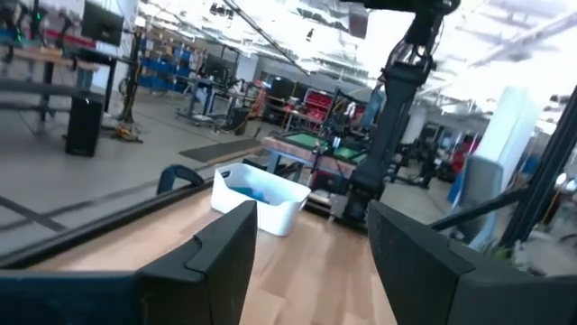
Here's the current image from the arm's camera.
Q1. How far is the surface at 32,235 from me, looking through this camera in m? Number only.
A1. 1.71

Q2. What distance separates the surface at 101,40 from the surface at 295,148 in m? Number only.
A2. 3.30

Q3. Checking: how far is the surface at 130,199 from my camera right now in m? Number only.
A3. 2.46

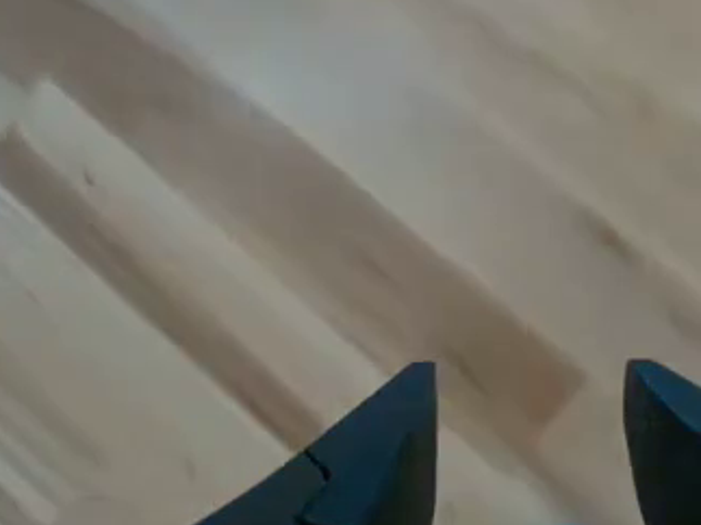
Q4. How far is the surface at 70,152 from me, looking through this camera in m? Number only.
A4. 0.29

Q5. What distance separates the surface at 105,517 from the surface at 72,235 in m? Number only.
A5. 0.11

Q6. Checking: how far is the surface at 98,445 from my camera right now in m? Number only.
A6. 0.28

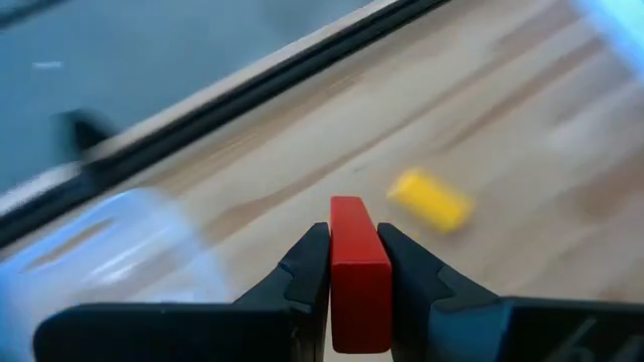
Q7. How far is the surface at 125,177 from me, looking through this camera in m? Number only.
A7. 0.30

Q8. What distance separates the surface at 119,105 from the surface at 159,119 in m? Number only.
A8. 1.18

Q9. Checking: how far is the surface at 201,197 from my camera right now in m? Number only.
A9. 0.30

